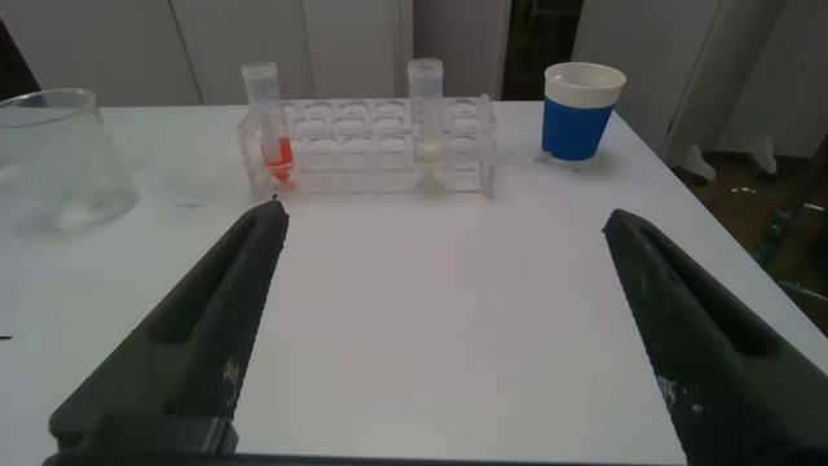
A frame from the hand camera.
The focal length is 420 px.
the blue paper cup @ <578, 117> grip opening (centimetres): 6.4
depth of the blue paper cup @ <578, 117> (centimetres): 41.6
real length of the blue paper cup @ <578, 117> (centimetres): 10.4
